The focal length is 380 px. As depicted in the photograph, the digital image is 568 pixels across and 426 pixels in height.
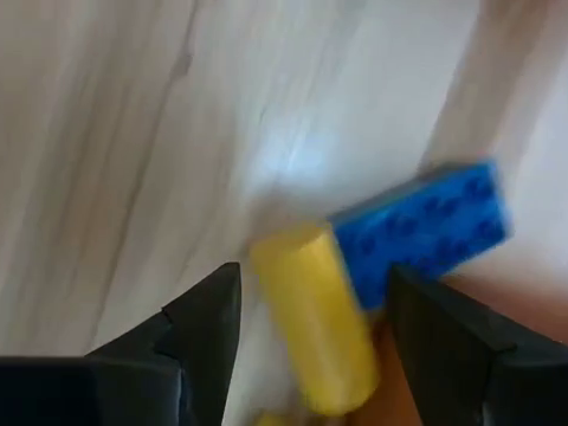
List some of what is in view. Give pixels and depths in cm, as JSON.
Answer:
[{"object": "blue block", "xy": [428, 231], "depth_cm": 13.6}, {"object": "yellow block", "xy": [312, 320], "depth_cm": 12.6}]

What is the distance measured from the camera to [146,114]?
129mm

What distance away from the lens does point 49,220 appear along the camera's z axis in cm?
12.7

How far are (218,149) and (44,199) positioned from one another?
0.199ft

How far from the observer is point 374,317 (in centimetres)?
14.8

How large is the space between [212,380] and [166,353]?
0.024m

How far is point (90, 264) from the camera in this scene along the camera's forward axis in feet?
0.433

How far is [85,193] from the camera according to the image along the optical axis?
128mm

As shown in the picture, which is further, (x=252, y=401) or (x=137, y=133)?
(x=252, y=401)

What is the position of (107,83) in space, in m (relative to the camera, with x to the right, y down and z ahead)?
(-0.059, -0.043, 0.125)

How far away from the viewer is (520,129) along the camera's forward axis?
161mm

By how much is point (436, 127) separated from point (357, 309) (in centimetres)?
7.8

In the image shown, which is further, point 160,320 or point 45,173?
point 45,173

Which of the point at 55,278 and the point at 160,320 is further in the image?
the point at 55,278

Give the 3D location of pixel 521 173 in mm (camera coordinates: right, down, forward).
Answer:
(100, -17, 164)

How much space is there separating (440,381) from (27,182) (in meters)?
0.133

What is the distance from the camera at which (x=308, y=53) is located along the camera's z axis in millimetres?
138

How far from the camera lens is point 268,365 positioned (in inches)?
6.01
